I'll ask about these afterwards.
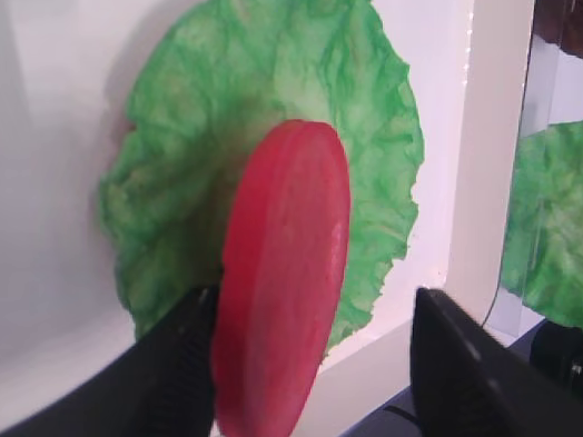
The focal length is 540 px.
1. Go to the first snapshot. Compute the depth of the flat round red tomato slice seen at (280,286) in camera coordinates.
Around 0.118 meters.
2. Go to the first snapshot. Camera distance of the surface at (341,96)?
Around 0.167 meters.
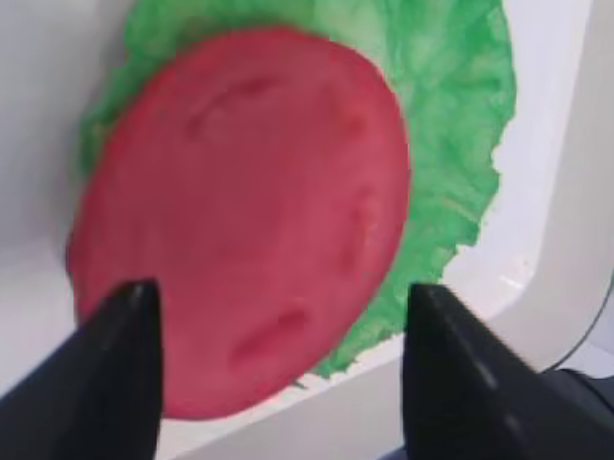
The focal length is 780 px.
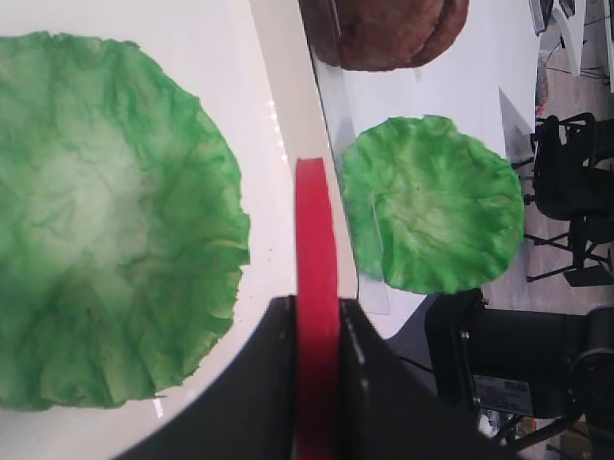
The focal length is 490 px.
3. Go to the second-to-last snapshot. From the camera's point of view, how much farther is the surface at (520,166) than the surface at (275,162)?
Around 0.119 meters.
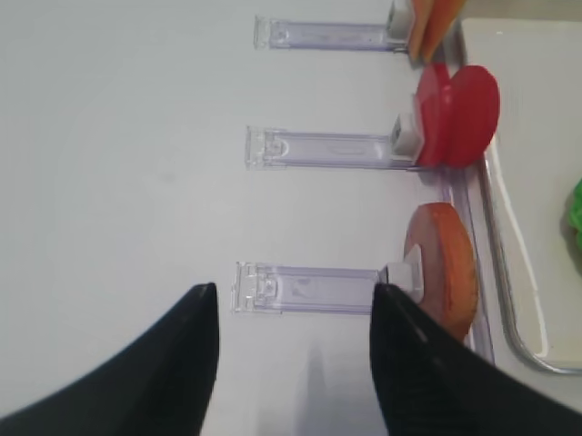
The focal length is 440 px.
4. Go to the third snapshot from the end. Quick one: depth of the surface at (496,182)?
Around 0.214 meters.
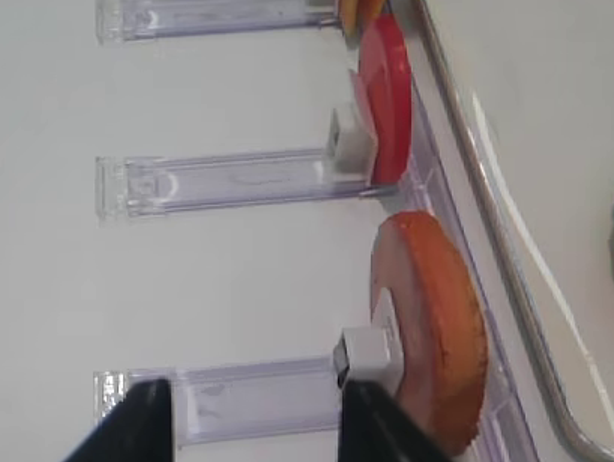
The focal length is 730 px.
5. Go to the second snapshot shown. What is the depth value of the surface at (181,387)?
Around 0.150 meters.
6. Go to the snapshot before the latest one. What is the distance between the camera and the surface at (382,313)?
Around 0.104 meters.
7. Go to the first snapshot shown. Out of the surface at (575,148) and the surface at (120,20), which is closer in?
The surface at (120,20).
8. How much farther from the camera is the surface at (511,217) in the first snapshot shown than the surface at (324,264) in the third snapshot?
0.182 meters.
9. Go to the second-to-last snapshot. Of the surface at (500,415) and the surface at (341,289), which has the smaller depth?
The surface at (500,415).
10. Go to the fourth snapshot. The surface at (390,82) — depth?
Around 0.428 meters.
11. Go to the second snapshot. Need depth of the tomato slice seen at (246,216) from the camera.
Around 0.144 meters.
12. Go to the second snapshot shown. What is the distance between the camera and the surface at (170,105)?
Around 0.138 meters.
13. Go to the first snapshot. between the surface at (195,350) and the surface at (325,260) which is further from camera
The surface at (325,260).
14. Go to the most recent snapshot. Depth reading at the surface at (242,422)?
Around 0.322 meters.
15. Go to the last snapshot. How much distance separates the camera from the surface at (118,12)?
Around 0.470 meters.
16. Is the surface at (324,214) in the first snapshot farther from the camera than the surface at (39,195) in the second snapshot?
No.
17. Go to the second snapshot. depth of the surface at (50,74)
Around 0.151 meters.
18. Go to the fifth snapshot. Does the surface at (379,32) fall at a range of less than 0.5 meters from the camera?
Yes.
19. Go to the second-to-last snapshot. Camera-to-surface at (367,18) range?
Around 0.462 meters.
